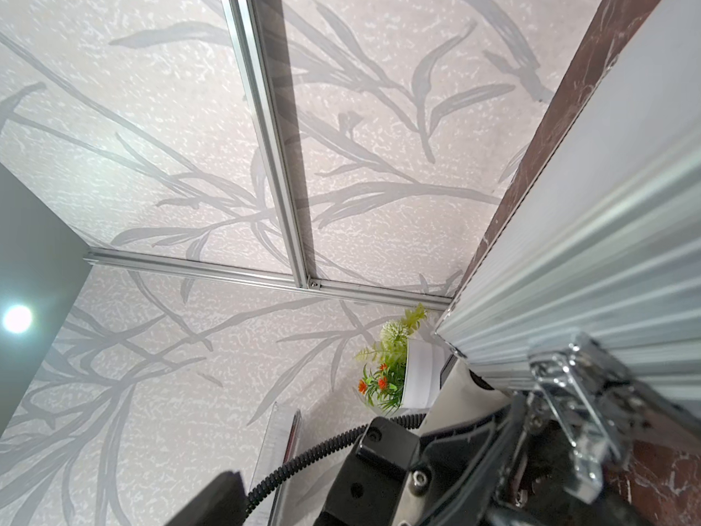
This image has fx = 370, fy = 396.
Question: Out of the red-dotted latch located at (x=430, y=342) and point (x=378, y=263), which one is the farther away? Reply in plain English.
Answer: I don't see any red-dotted latch in this image.

Question: Straight-line distance, point (x=95, y=222) to point (x=281, y=224)? Use cm. Reply in plain English.
Answer: Around 49.2 centimeters, point to point.

Question: Relative to the camera, is point (x=481, y=161) farther off than point (x=14, y=436)? True or false?
Answer: false

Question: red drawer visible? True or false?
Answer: false

Question: Point (x=111, y=75) or the chrome latch located at (x=580, y=402): which one is farther away from the camera? Reply in plain English.
Answer: Farther: point (x=111, y=75)

